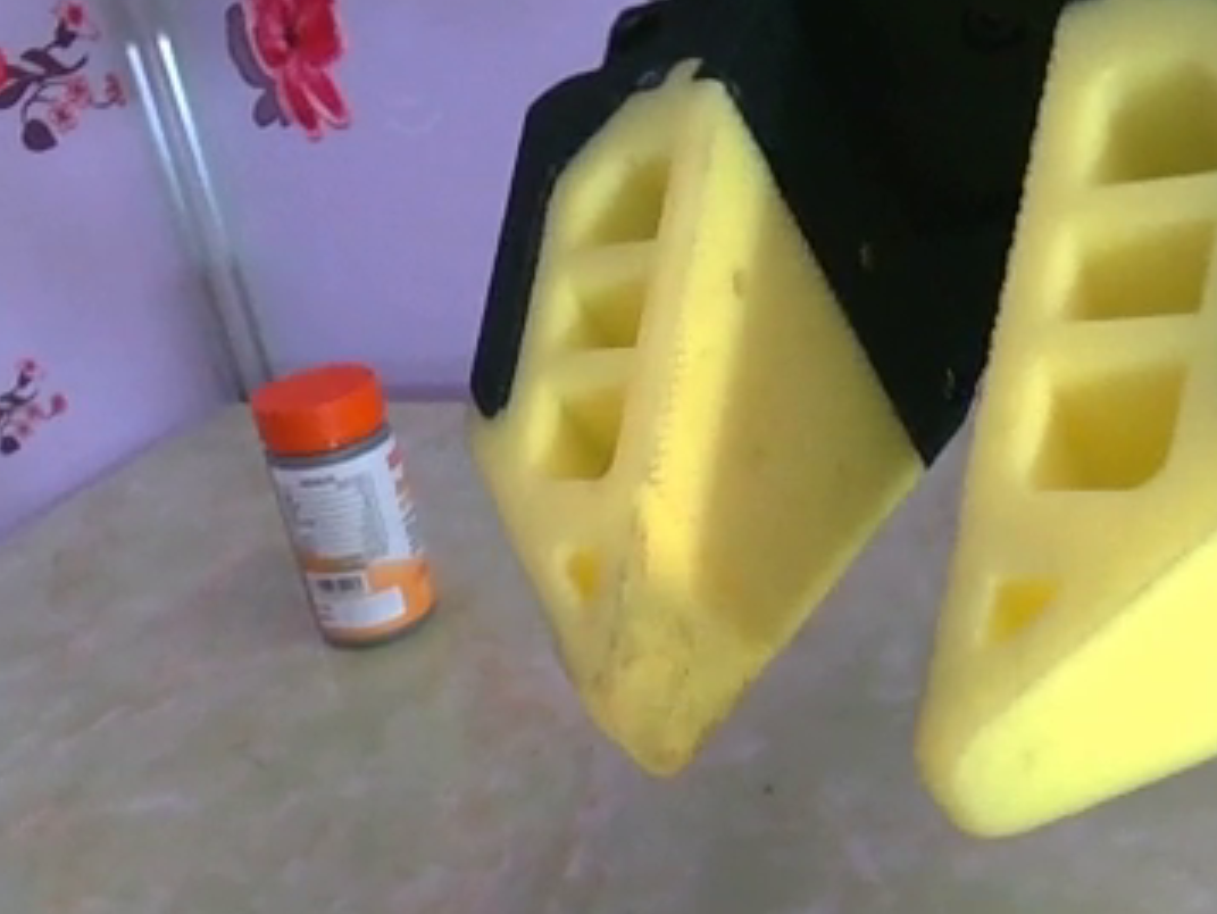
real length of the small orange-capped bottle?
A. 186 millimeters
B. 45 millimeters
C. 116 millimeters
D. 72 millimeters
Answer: C.
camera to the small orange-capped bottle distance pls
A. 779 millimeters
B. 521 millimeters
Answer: B.
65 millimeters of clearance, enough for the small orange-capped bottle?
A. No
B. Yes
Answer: B.
